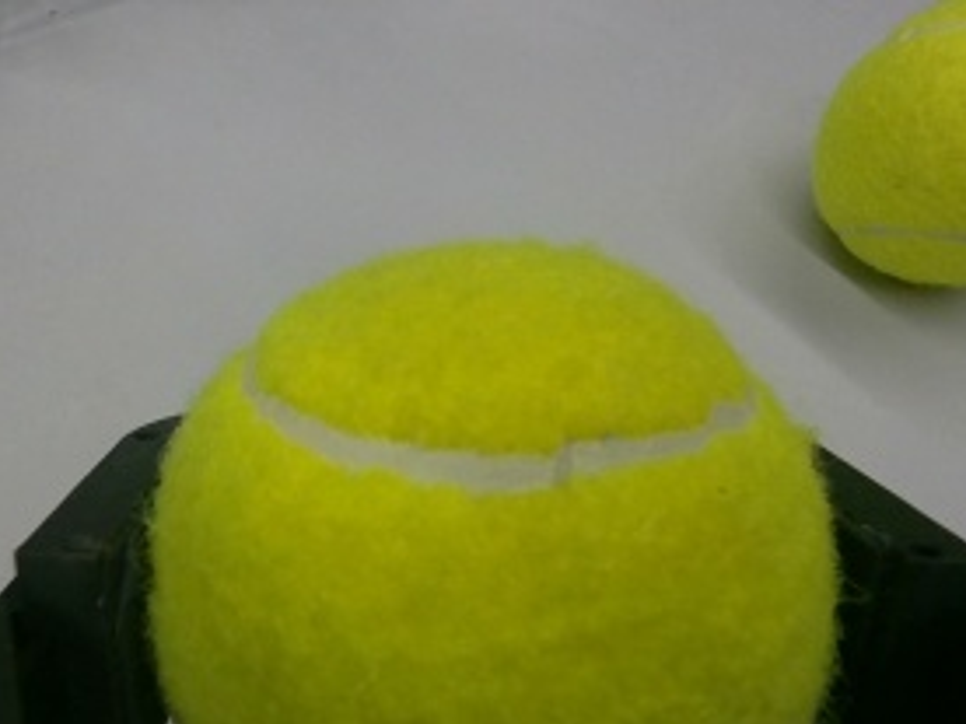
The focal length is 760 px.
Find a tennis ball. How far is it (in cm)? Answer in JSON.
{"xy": [491, 599], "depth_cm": 5.3}
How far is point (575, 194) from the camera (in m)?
0.216
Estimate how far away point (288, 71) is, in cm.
23.9
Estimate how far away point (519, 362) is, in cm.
6.1
